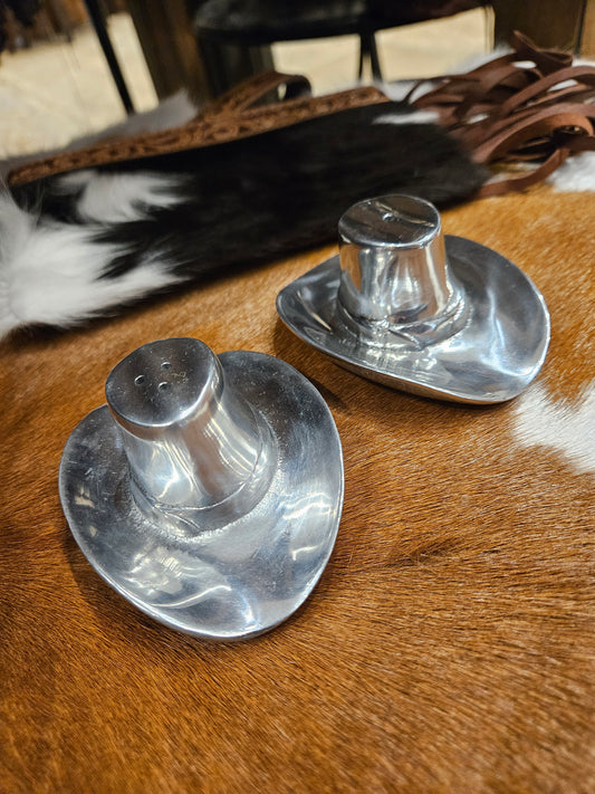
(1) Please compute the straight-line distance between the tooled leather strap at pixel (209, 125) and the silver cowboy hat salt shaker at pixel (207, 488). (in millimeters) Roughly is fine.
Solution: 224 millimetres
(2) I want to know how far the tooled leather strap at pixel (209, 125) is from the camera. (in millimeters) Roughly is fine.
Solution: 451 millimetres
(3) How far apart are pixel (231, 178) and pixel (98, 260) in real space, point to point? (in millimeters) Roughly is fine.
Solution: 73 millimetres
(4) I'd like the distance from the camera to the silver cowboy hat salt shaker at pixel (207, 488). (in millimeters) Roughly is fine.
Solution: 292 millimetres
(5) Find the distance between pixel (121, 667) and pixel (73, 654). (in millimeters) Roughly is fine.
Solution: 16 millimetres
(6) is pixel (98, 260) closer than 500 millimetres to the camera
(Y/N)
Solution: Y
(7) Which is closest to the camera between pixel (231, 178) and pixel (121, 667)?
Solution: pixel (121, 667)
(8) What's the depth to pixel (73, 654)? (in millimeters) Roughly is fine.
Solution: 289 millimetres
